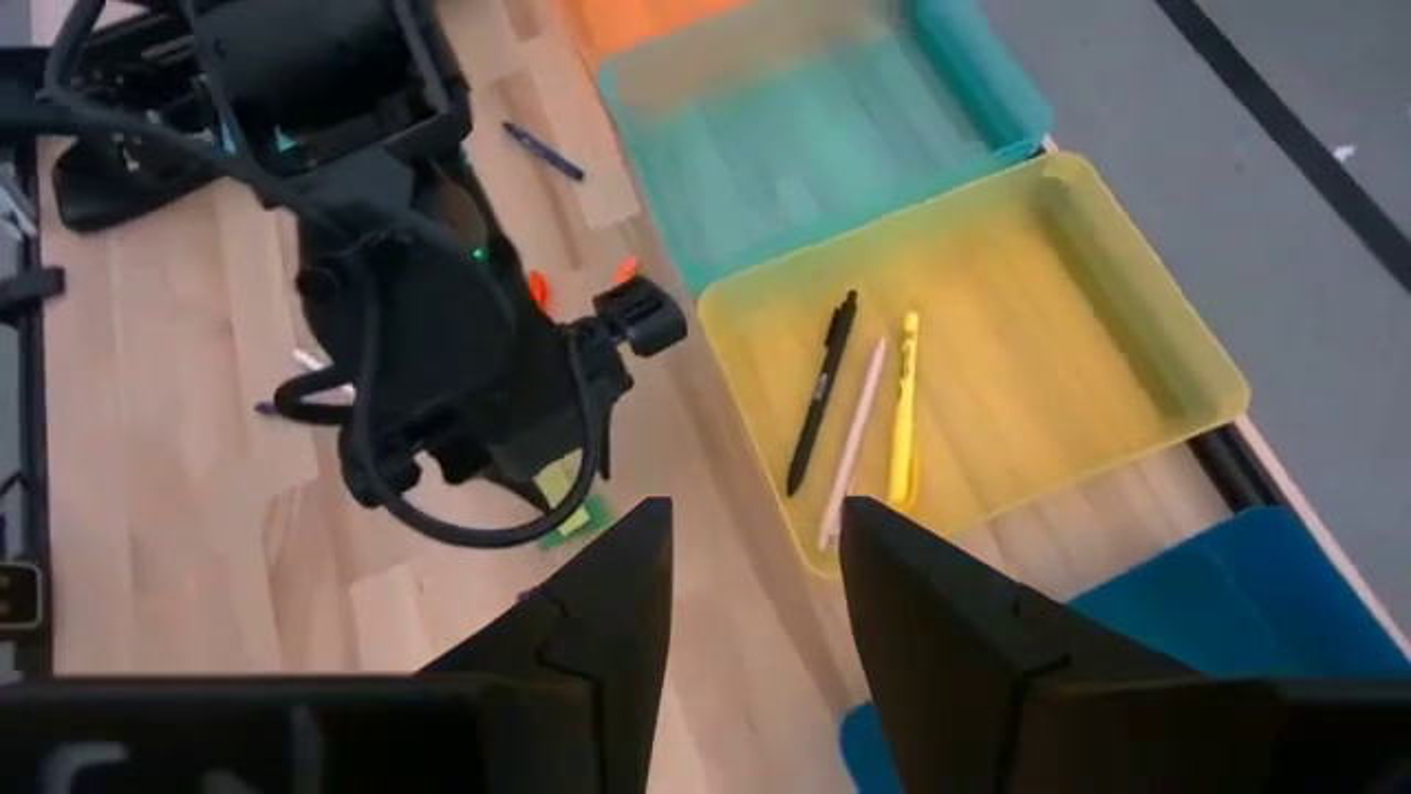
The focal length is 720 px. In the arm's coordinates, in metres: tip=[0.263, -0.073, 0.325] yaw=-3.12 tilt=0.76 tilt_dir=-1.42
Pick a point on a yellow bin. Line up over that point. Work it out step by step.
Yellow bin: at (1103, 290)
Where the gripper would land: (789, 652)
Gap right in the picture ≈ 0.209 m
Gap up in the picture ≈ 0.214 m
Picture right, in the arm's axes = (cos(yaw), sin(yaw)) = (cos(-3.12), sin(-3.12)) = (-1.000, -0.022)
Picture up, in the arm's axes = (-sin(yaw), cos(yaw)) = (0.022, -1.000)
Move = gap right * picture right + gap up * picture up = 0.209 * (-1.000, -0.022) + 0.214 * (0.022, -1.000) = (-0.204, -0.219) m
Goal = tip + move = (0.263, -0.073) + (-0.204, -0.219) = (0.059, -0.292) m
Length of the move = sqrt((-0.204)^2 + (-0.219)^2) = 0.299 m
Already lined up (within 0.02 m)? 0.299 >= 0.02, so no
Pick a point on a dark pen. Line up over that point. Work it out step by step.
Dark pen: at (823, 389)
Where the gripper would land: (789, 652)
Gap right in the picture ≈ 0.028 m
Gap up in the picture ≈ 0.157 m
Picture right, in the arm's axes = (cos(yaw), sin(yaw)) = (cos(-3.12), sin(-3.12)) = (-1.000, -0.022)
Picture up, in the arm's axes = (-sin(yaw), cos(yaw)) = (0.022, -1.000)
Move = gap right * picture right + gap up * picture up = 0.028 * (-1.000, -0.022) + 0.157 * (0.022, -1.000) = (-0.025, -0.158) m
Goal = tip + move = (0.263, -0.073) + (-0.025, -0.158) = (0.238, -0.231) m
Length of the move = sqrt((-0.025)^2 + (-0.158)^2) = 0.160 m
Already lined up (within 0.02 m)? 0.160 >= 0.02, so no
